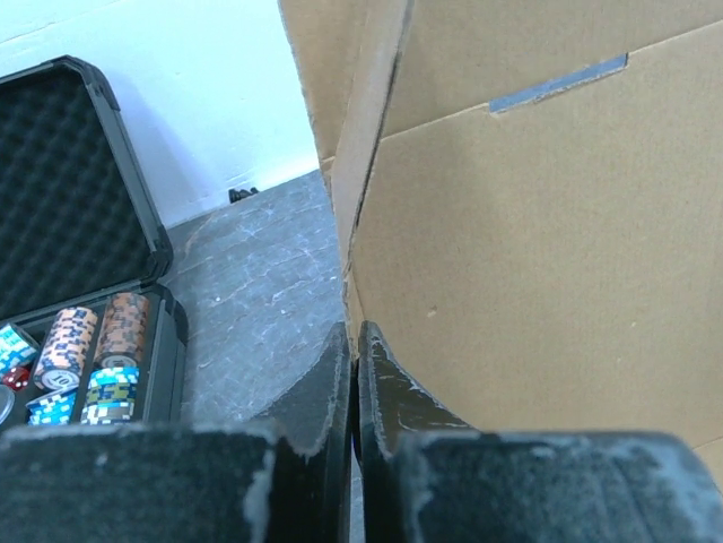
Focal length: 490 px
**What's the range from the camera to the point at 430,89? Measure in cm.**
roughly 15.9 cm

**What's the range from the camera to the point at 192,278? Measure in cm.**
roughly 53.4 cm

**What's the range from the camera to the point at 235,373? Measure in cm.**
roughly 43.8 cm

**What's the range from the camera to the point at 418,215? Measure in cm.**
roughly 17.9 cm

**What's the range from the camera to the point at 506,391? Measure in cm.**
roughly 23.1 cm

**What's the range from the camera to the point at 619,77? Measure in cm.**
roughly 17.6 cm

